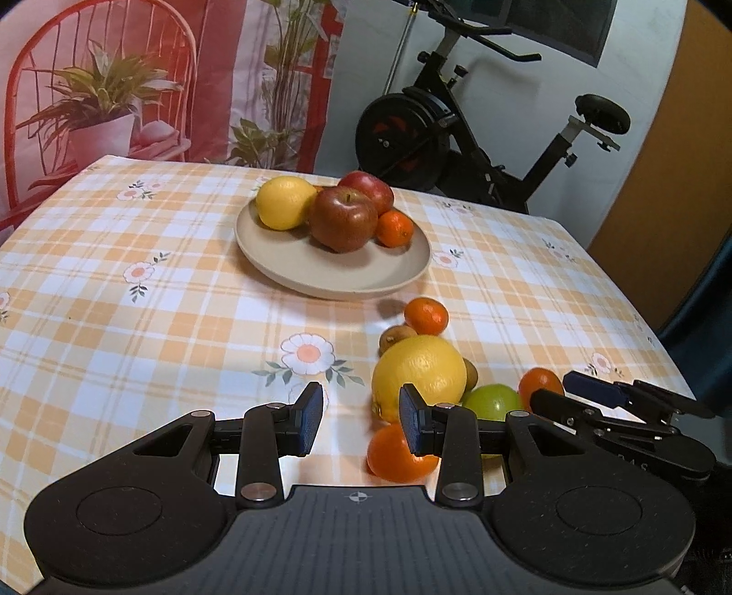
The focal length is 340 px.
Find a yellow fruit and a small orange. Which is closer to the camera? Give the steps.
Yellow fruit: pixel (425, 360), depth: about 19.8 cm
Small orange: pixel (425, 315), depth: about 26.5 cm
Comparison: 19.8 < 26.5
Answer: yellow fruit
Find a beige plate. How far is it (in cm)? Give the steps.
Pixel: (372, 271)
Endpoints: (237, 241), (426, 269)
Size in pixels = sqrt((426 - 237)^2 + (269 - 241)^2) = 191 px
Real size: about 17.3 cm
Depth = focal length * real size / size in pixels = 340 * 17.3 / 191 = 30.8 cm
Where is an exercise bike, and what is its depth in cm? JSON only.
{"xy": [405, 131], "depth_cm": 125.7}
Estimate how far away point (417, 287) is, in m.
0.333
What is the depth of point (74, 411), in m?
0.163
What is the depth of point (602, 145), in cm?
81.9
